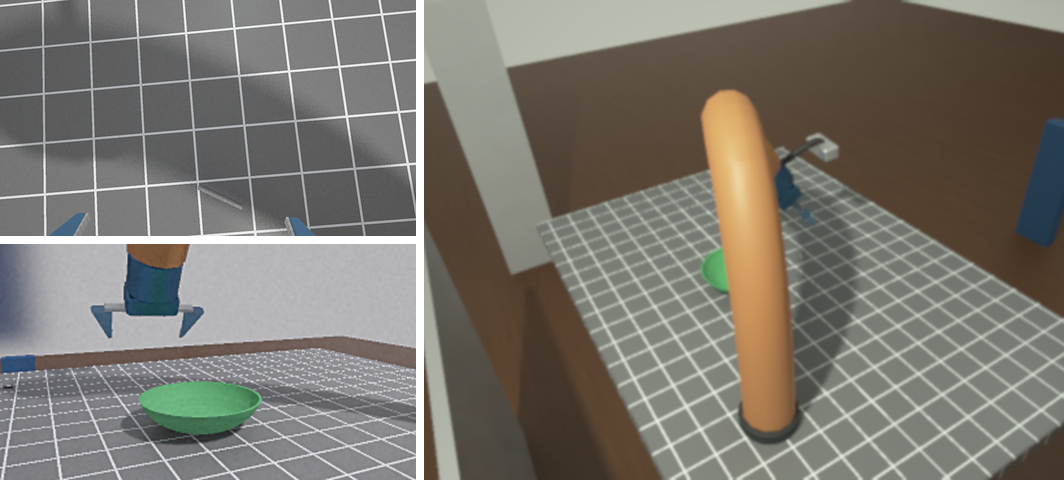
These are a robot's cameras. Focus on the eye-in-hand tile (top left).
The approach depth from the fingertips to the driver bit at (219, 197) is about 7 centimeters.
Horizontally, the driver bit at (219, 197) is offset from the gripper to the right.
